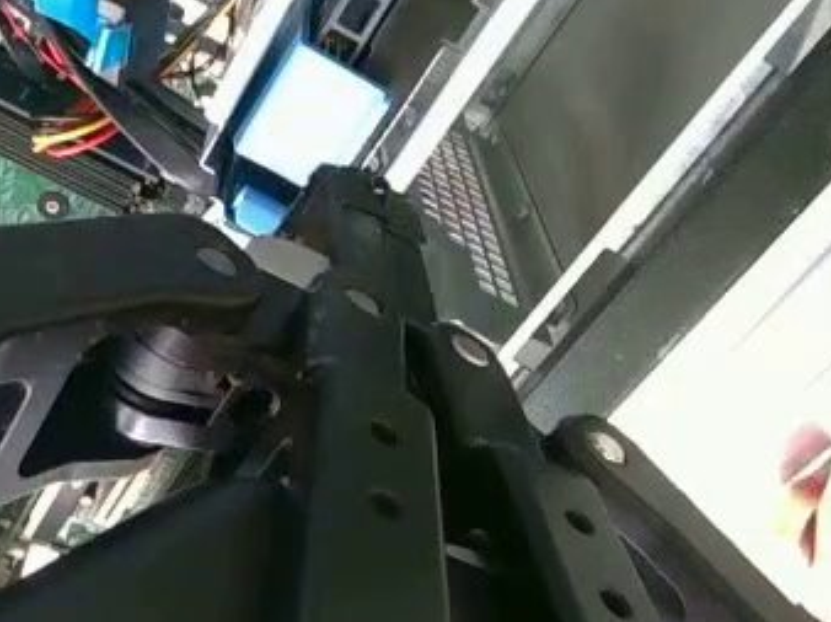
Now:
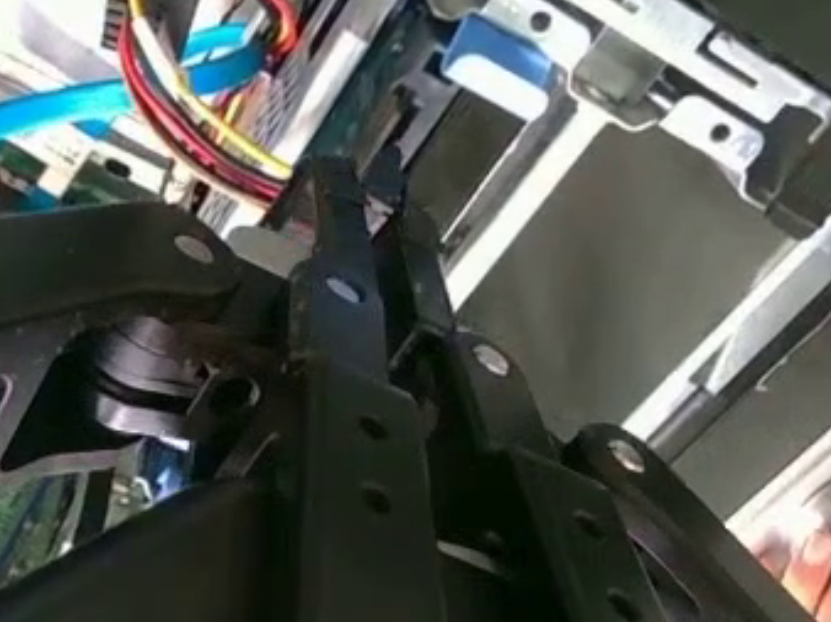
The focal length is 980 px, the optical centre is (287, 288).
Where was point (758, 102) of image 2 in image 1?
out of view
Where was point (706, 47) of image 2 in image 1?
out of view
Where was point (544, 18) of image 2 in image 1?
out of view
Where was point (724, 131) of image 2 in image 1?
out of view
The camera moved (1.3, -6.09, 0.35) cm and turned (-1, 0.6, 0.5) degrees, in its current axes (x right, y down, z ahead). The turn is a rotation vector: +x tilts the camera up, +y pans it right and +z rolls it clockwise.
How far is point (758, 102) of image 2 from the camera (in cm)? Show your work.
Same point in image 1: out of view, so can't triangulate
Estimated depth: about 14.2 cm
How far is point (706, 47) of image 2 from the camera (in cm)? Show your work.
Same point in image 1: out of view, so can't triangulate
Estimated depth: about 13.8 cm
